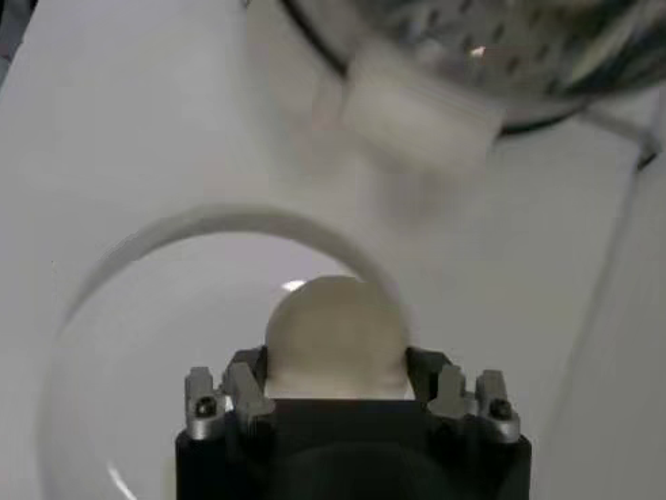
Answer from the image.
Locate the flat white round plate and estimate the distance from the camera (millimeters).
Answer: <122, 340>, 365 mm
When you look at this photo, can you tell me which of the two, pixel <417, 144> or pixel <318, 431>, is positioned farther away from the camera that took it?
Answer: Pixel <417, 144> is further away.
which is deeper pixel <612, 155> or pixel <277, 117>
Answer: Looks like pixel <612, 155>.
